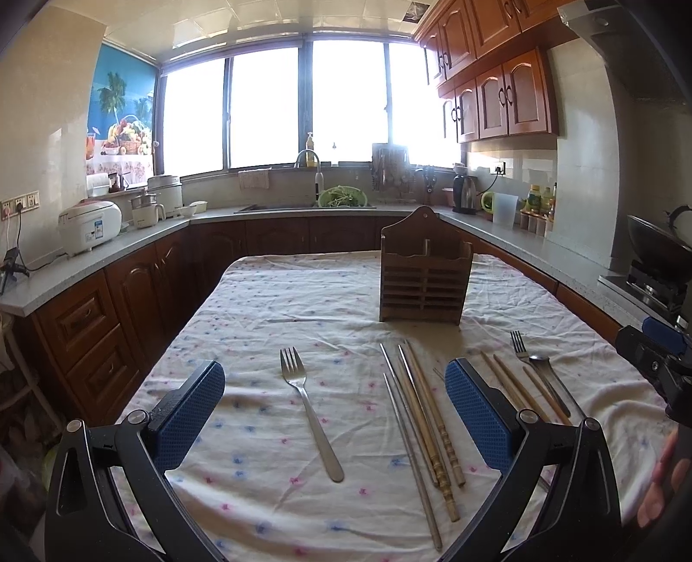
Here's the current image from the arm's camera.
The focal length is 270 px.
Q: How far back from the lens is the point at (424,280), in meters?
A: Approx. 0.397 m
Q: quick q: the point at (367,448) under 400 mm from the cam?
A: Yes
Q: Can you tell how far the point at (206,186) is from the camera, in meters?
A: Approx. 1.805 m
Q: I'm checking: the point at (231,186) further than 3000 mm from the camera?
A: No
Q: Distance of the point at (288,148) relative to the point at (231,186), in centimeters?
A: Approx. 53.6 cm
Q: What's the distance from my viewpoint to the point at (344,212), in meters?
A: Approx. 1.349 m
